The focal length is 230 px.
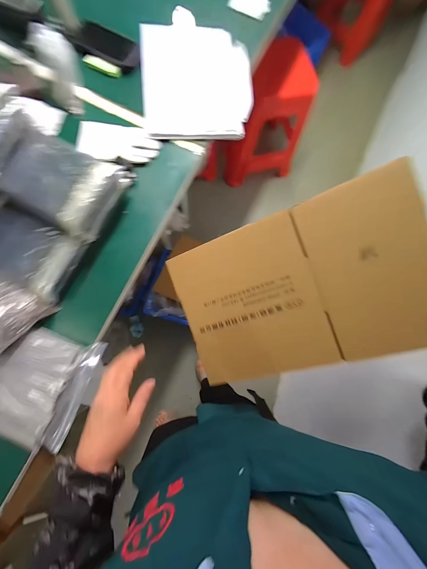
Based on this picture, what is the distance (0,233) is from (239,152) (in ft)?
3.650

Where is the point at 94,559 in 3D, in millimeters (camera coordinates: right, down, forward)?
(-121, 279, 232)

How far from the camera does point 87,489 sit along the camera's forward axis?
234 millimetres

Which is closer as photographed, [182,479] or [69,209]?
[182,479]

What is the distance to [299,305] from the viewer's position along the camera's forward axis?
0.387m

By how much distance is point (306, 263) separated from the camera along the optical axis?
0.375 meters

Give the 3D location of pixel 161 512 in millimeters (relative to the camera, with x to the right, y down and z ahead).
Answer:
(-48, 211, 211)

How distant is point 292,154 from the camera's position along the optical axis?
1.340 m

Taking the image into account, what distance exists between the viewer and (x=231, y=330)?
1.442 feet

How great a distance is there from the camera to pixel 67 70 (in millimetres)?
509

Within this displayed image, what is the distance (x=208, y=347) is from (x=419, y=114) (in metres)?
1.146

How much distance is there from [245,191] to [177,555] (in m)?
1.414

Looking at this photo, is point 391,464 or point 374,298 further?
point 374,298

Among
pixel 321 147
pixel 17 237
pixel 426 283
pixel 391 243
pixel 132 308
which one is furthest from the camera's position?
pixel 321 147

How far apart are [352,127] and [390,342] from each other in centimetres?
146.8

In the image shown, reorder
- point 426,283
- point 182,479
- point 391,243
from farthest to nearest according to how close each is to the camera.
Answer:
point 391,243 > point 426,283 > point 182,479

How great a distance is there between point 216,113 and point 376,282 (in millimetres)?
528

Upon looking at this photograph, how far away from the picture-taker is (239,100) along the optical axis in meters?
0.566

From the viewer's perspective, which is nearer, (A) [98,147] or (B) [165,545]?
(B) [165,545]

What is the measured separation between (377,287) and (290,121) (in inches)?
44.76

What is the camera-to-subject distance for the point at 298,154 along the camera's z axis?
62.98 inches

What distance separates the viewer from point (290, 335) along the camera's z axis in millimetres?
393

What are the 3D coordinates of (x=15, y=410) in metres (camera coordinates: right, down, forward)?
(-0.362, 0.230, 0.418)
